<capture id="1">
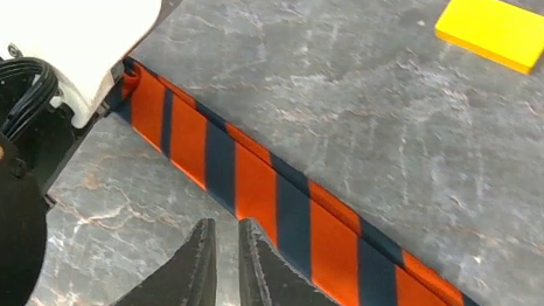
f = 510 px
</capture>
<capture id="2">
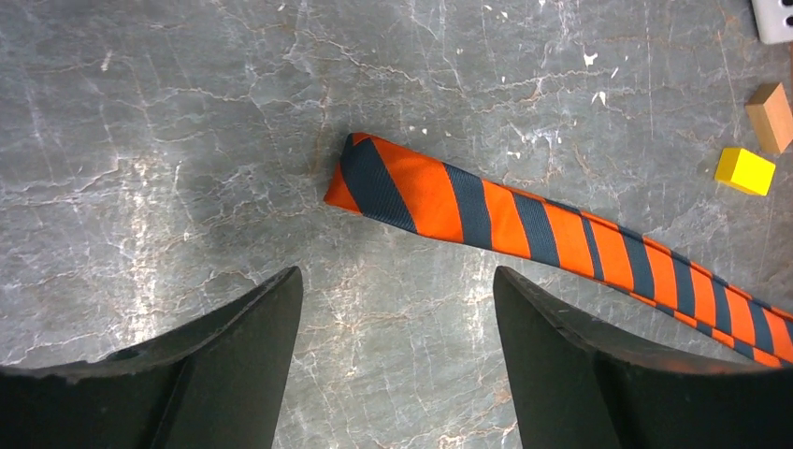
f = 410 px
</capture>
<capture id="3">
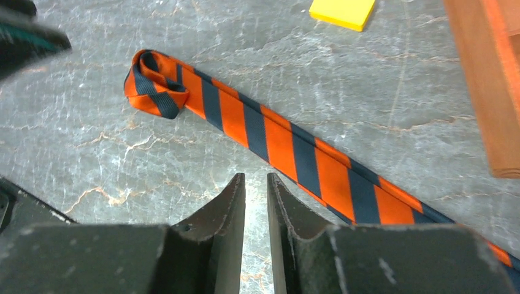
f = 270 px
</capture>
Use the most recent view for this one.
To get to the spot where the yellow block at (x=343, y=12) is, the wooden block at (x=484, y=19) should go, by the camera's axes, 7.0 cm left, 3.7 cm up and 6.2 cm forward.
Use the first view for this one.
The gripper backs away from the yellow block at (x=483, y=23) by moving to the left.
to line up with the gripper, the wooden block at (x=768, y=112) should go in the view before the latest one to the left.
